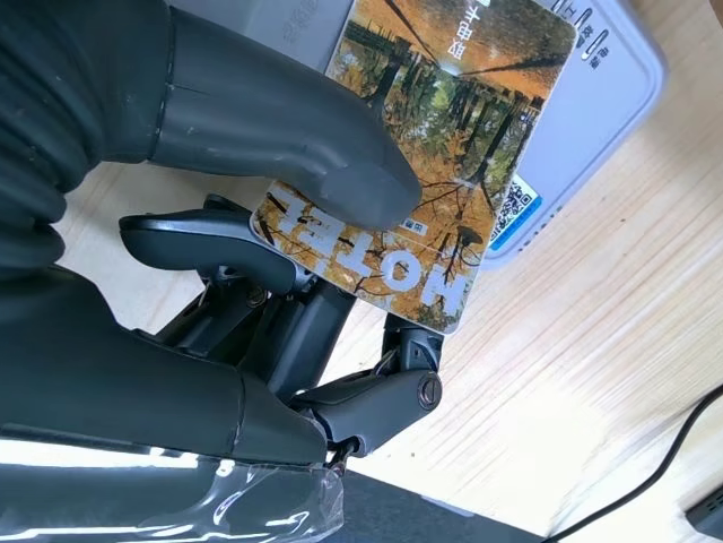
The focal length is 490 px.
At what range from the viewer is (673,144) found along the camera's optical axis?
0.647 ft

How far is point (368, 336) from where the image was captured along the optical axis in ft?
0.738

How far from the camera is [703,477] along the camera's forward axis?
329 mm

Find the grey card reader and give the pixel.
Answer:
[609, 103]

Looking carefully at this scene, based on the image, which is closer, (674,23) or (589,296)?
(674,23)

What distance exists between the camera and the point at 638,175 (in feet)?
0.662

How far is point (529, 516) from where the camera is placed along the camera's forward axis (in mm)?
311

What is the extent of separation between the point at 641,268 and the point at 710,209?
1.60 inches

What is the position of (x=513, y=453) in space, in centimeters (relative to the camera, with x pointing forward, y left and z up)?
(27.6, -8.9, -10.6)

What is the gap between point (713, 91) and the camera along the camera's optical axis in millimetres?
188

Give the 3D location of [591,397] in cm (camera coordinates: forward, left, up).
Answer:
(26.5, -13.0, -7.1)

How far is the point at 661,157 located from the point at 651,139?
0.011 m

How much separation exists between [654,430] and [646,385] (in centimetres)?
4.3

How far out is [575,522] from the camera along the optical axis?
1.073 feet

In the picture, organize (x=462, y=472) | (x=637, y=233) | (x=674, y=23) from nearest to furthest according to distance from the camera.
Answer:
1. (x=674, y=23)
2. (x=637, y=233)
3. (x=462, y=472)

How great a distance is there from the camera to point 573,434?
0.278m

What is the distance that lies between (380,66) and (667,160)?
0.485 ft
